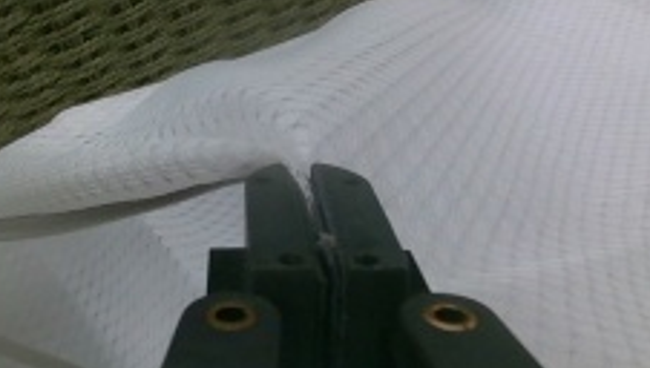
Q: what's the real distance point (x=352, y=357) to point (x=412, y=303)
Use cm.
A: 1.2 cm.
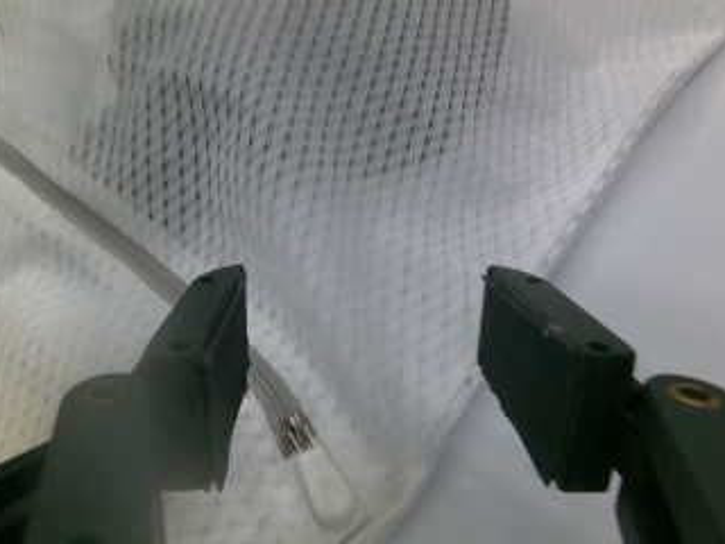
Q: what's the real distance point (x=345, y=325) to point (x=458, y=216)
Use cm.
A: 6.3 cm.
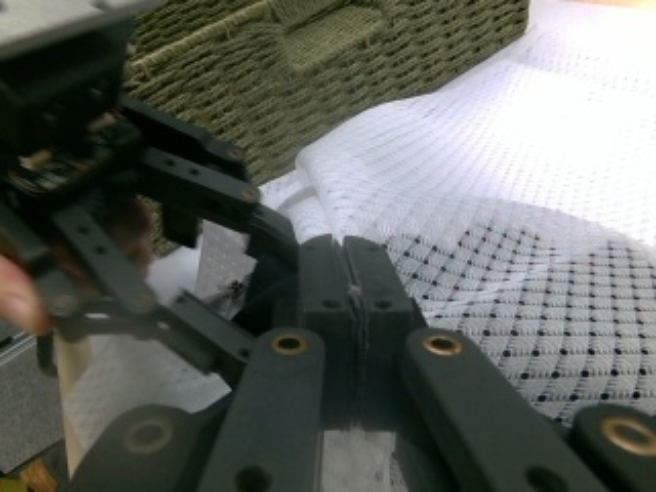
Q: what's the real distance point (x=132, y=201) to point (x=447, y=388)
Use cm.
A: 17.4 cm.
